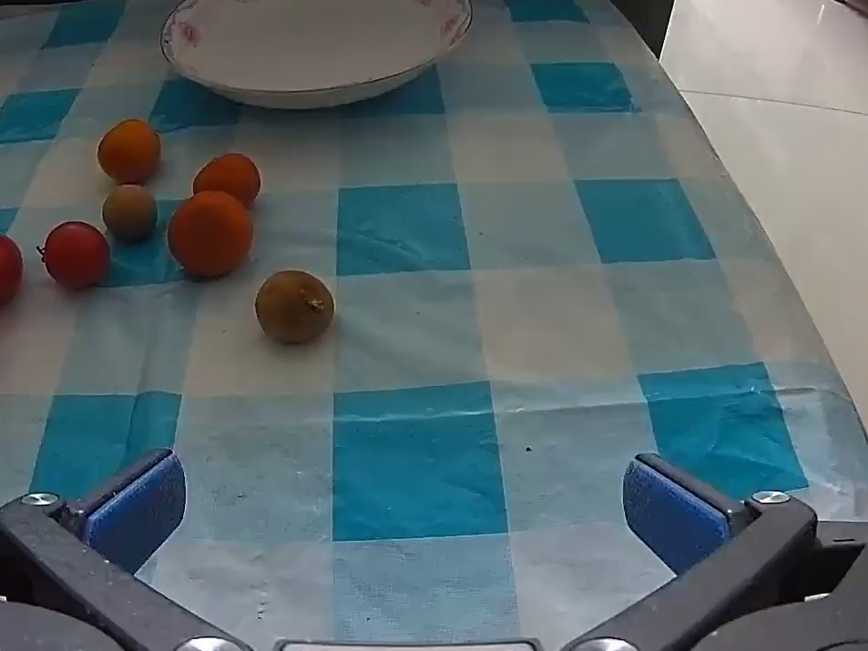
> Where should a robot be, left or right of the brown fruit at [295, 307], to push it away from the side edge of the picture it's nearest?
left
> To hold on to the brown fruit at [295, 307] for as long as possible while panning, which way should the camera go, right or left?
left
